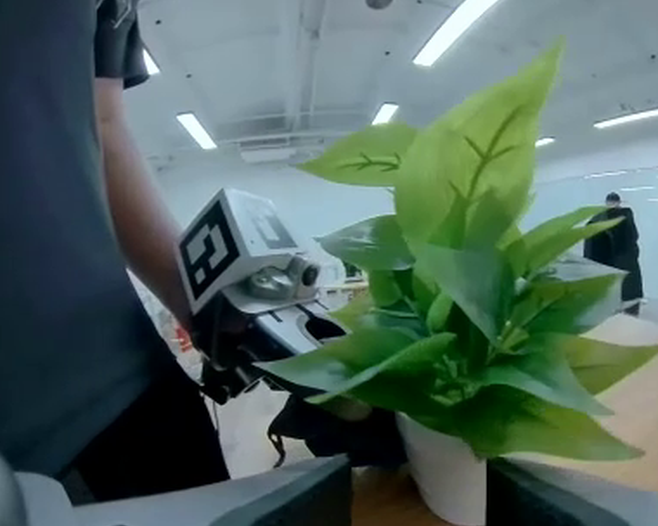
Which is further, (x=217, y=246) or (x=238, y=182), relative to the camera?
(x=238, y=182)

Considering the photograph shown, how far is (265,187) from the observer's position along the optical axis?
16.696 ft

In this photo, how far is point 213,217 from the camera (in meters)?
0.207

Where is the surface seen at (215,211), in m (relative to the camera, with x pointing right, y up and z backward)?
(-0.086, 0.040, -0.207)

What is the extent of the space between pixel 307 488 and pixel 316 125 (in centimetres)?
507.9

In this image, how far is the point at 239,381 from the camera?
21.5 cm

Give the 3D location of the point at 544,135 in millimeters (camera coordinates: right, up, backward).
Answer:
(3835, 2767, -3855)

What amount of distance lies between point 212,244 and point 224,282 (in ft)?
0.098

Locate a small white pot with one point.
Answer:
(449,471)

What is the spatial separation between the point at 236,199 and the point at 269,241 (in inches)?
1.61

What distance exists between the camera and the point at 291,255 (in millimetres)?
239

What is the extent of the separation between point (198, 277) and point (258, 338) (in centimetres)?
6.7

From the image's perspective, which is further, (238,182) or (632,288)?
(238,182)

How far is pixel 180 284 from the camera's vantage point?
8.91 inches

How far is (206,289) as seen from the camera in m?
0.199

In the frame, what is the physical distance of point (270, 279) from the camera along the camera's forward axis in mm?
219

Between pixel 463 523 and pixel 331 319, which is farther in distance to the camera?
pixel 331 319

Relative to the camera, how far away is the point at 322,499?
0.071 metres
